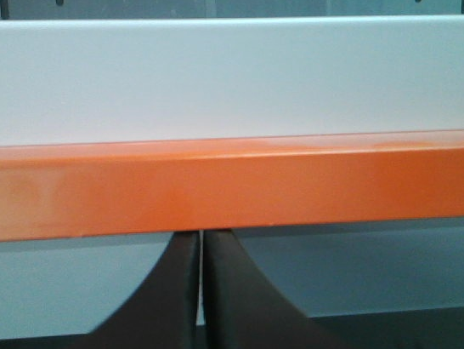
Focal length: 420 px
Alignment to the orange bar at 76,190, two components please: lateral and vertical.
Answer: Left 29mm, up 26mm.
